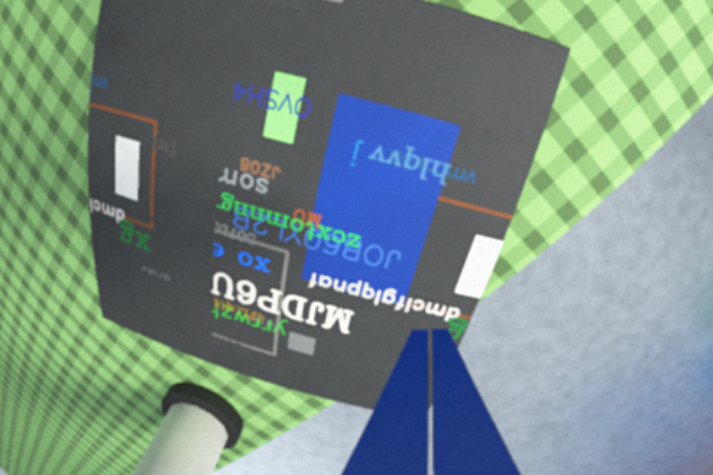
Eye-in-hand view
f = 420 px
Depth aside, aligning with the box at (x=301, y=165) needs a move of 0.057 m to the left and 0.031 m up.
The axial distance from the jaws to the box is 0.078 m.
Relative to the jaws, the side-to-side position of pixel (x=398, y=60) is 0.013 m to the left.
